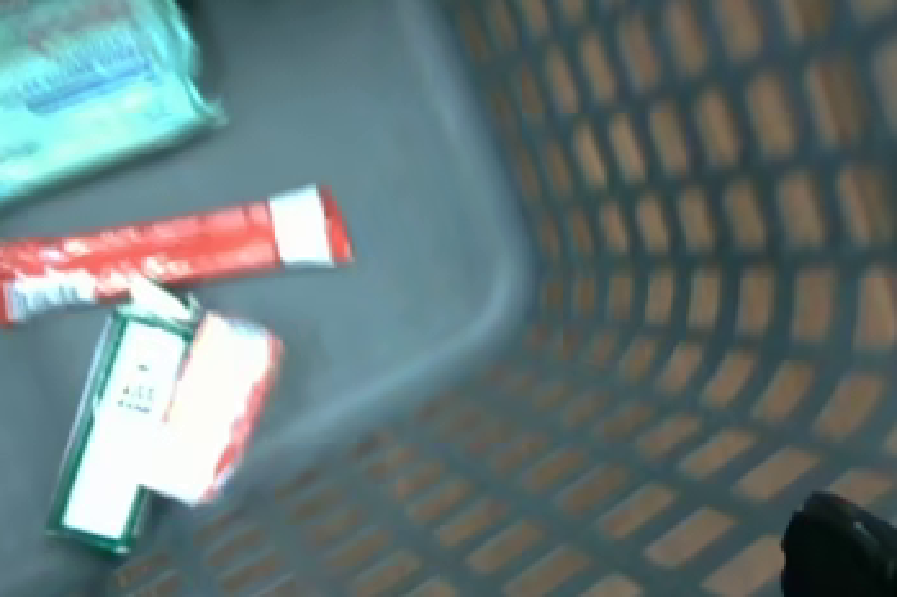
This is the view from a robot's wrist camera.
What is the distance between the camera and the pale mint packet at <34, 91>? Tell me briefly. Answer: That's 31.9 centimeters.
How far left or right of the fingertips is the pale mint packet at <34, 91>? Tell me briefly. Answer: I'd say 12.5 centimeters left.
